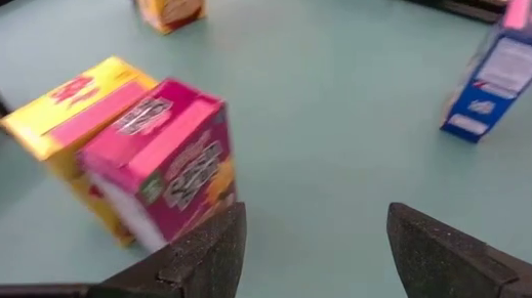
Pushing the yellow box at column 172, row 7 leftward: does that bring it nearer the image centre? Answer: no
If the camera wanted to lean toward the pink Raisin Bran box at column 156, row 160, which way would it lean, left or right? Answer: left
